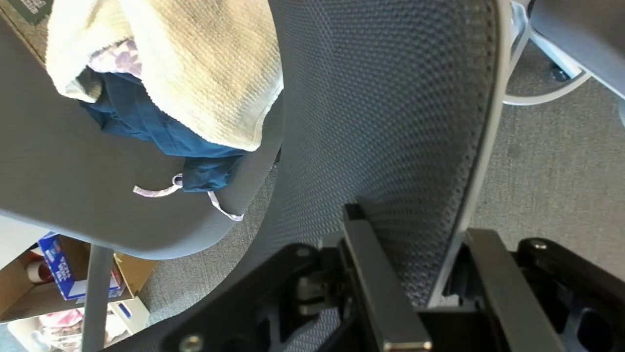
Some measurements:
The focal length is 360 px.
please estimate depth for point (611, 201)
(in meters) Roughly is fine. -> The camera is separated from point (611, 201) by 1.46 m.
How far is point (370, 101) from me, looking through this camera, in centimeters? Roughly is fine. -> Point (370, 101) is at a depth of 15 cm.
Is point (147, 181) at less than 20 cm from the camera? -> no
